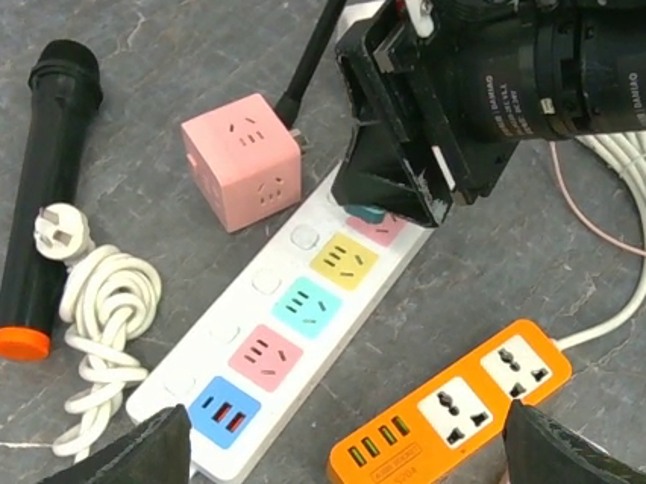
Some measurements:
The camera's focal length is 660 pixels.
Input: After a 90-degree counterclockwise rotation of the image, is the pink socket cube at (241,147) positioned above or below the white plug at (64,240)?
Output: above
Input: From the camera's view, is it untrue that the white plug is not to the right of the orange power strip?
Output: no
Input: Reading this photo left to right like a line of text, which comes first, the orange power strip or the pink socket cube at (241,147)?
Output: the pink socket cube
